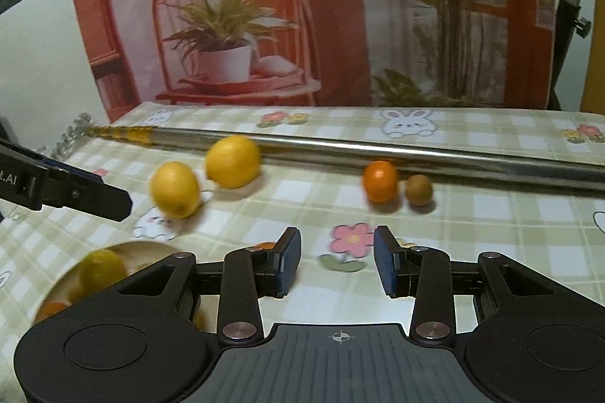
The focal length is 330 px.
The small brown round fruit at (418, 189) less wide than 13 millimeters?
nope
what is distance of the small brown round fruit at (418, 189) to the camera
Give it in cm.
28.4 centimeters
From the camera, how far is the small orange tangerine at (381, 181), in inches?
11.5 inches
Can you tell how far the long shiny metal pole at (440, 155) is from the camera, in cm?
31.4 centimeters
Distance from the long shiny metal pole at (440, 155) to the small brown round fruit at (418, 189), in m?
0.052 meters
